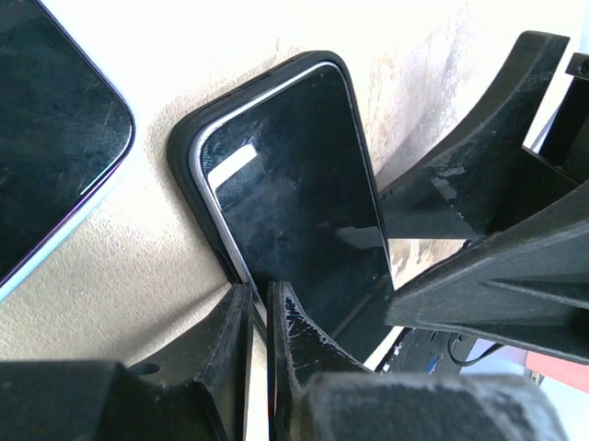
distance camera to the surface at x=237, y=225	5 inches.
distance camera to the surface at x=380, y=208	7 inches.
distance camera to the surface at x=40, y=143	4 inches.
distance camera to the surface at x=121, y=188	5 inches.
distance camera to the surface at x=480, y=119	7 inches.
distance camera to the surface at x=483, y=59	11 inches.
